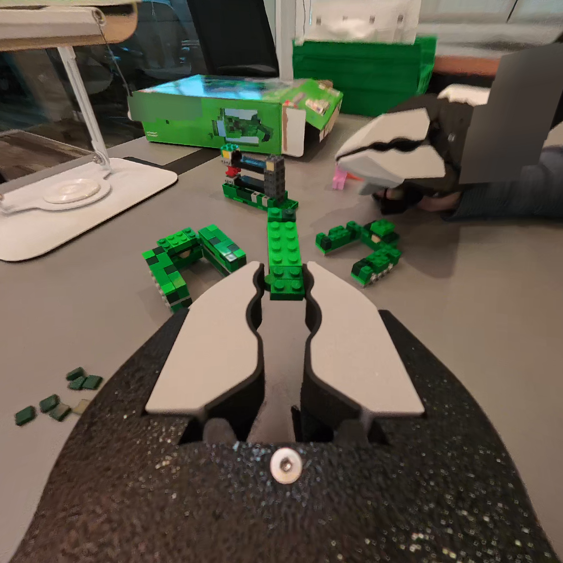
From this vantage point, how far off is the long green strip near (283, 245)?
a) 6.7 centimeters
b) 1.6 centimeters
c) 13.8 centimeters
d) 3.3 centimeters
c
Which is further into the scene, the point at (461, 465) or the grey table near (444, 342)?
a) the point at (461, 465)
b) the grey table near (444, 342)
b
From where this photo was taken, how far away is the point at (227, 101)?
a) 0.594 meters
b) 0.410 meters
b
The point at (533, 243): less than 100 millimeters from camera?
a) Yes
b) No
b
